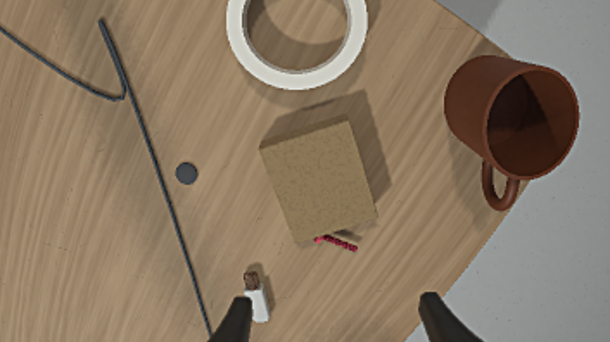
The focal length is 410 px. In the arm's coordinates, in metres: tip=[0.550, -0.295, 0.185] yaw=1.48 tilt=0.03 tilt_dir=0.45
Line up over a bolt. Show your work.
Bolt: at (336, 242)
Where the gripper would land: (314, 142)
Error right in the picture ≈ 0.020 m
Error up in the picture ≈ -0.094 m
Picture right, in the arm's axes = (cos(yaw), sin(yaw)) = (cos(1.48), sin(1.48)) = (0.091, 0.996)
Picture up, in the arm's axes = (-sin(yaw), cos(yaw)) = (-0.996, 0.091)
Move = error right × picture right + error up × picture up = 0.020 × (0.091, 0.996) + (-0.094) × (-0.996, 0.091) = (0.095, 0.011) m
New position = tip + move = (0.550, -0.295) + (0.095, 0.011) = (0.645, -0.284) m
Distance to move = √(0.095² + 0.011²) = 0.096 m
Lined up before the move (within 0.02 m)? 0.096 ≥ 0.02, so no
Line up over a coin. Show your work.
Coin: at (185, 173)
Where the gripper would land: (314, 142)
Error right in the picture ≈ -0.105 m
Error up in the picture ≈ -0.033 m
Picture right, in the arm's axes = (cos(yaw), sin(yaw)) = (cos(1.48), sin(1.48)) = (0.091, 0.996)
Picture up, in the arm's axes = (-sin(yaw), cos(yaw)) = (-0.996, 0.091)
Move = error right × picture right + error up × picture up = -0.105 × (0.091, 0.996) + (-0.033) × (-0.996, 0.091) = (0.023, -0.108) m
New position = tip + move = (0.550, -0.295) + (0.023, -0.108) = (0.573, -0.403) m
Distance to move = √(0.023² + (-0.108)²) = 0.110 m
Lined up before the move (within 0.02 m)? 0.110 ≥ 0.02, so no
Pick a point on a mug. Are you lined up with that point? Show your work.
Mug: at (515, 121)
Where the gripper would land: (314, 142)
Error right in the picture ≈ 0.173 m
Error up in the picture ≈ 0.013 m
Picture right, in the arm's axes = (cos(yaw), sin(yaw)) = (cos(1.48), sin(1.48)) = (0.091, 0.996)
Picture up, in the arm's axes = (-sin(yaw), cos(yaw)) = (-0.996, 0.091)
Move = error right × picture right + error up × picture up = 0.173 × (0.091, 0.996) + 0.013 × (-0.996, 0.091) = (0.003, 0.173) m
New position = tip + move = (0.550, -0.295) + (0.003, 0.173) = (0.553, -0.122) m
Distance to move = √(0.003² + 0.173²) = 0.173 m
Lined up (within 0.02 m)? 0.173 ≥ 0.02, so no
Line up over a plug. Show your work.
Plug: at (258, 296)
Where the gripper would land: (314, 142)
Error right in the picture ≈ -0.050 m
Error up in the picture ≈ -0.148 m
Picture right, in the arm's axes = (cos(yaw), sin(yaw)) = (cos(1.48), sin(1.48)) = (0.091, 0.996)
Picture up, in the arm's axes = (-sin(yaw), cos(yaw)) = (-0.996, 0.091)
Move = error right × picture right + error up × picture up = -0.050 × (0.091, 0.996) + (-0.148) × (-0.996, 0.091) = (0.143, -0.063) m
New position = tip + move = (0.550, -0.295) + (0.143, -0.063) = (0.693, -0.358) m
Distance to move = √(0.143² + (-0.063)²) = 0.156 m
Lined up before the move (within 0.02 m)? 0.156 ≥ 0.02, so no
